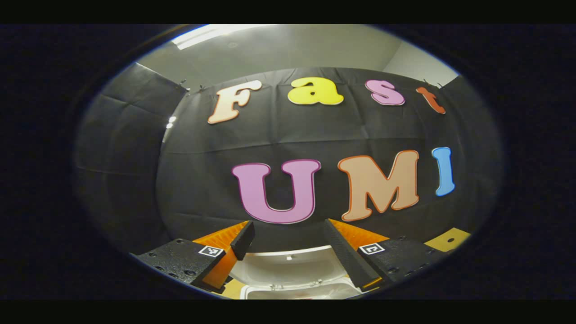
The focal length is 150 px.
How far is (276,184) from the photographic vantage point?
48.4 centimetres

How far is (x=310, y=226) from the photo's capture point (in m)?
0.454

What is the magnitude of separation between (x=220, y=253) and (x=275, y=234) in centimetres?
45.8

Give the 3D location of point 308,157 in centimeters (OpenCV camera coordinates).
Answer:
(7.1, -2.4, 47.5)

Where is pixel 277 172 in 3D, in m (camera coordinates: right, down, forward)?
(-0.037, 0.036, 0.488)

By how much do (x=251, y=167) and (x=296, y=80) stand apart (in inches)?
20.60

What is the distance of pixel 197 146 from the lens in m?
0.552

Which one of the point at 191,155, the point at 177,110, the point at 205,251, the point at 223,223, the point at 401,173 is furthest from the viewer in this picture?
the point at 177,110

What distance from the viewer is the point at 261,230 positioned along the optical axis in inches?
18.41

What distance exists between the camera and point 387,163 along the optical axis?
416 millimetres

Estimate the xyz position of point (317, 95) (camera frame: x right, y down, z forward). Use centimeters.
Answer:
(12.8, -33.7, 54.2)

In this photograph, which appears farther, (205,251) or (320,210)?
(320,210)

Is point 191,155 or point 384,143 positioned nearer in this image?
point 384,143

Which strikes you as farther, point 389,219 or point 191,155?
point 191,155

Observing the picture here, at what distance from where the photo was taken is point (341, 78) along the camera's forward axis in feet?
1.862

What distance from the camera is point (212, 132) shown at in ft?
1.854

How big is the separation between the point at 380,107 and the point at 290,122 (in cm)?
40.3

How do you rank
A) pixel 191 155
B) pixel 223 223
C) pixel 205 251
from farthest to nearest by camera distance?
1. pixel 191 155
2. pixel 223 223
3. pixel 205 251

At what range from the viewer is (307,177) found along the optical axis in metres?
0.468

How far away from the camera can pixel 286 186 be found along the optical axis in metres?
0.478

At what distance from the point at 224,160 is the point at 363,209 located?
56.3cm

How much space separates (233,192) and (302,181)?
262mm

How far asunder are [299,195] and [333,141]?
245 mm
